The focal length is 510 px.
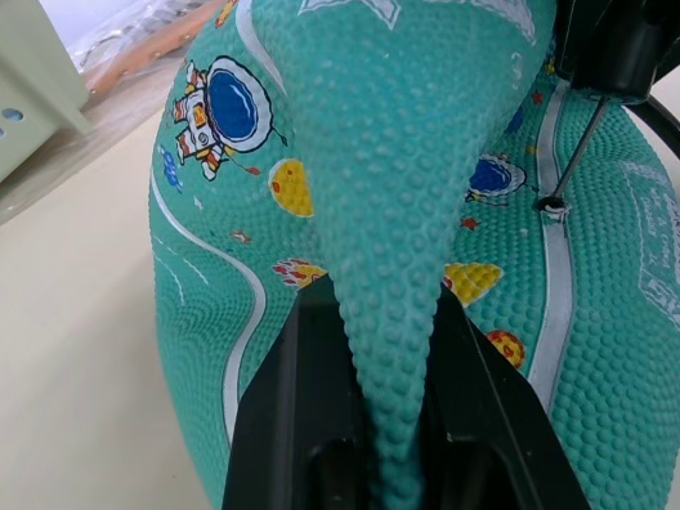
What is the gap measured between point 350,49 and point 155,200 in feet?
0.280

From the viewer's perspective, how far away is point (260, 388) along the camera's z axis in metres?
0.061

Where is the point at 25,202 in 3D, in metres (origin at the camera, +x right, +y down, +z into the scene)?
(-0.214, -0.035, 0.332)

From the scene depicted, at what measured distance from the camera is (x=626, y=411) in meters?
0.092

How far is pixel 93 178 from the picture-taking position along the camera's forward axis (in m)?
0.341

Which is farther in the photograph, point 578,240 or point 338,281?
point 578,240

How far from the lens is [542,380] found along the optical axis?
3.72 inches

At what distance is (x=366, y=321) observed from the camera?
6.2 centimetres

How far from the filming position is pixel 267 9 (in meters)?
0.088

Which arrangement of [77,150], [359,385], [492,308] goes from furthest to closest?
1. [77,150]
2. [492,308]
3. [359,385]

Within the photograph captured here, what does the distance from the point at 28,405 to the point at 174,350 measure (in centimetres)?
12.8

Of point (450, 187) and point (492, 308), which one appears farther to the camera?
point (492, 308)

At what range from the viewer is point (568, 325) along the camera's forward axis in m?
0.100

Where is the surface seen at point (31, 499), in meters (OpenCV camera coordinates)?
(-0.116, 0.092, 0.187)

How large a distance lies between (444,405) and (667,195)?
0.108m

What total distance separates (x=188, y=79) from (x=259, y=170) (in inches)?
1.15

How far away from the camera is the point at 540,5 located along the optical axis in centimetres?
10.3
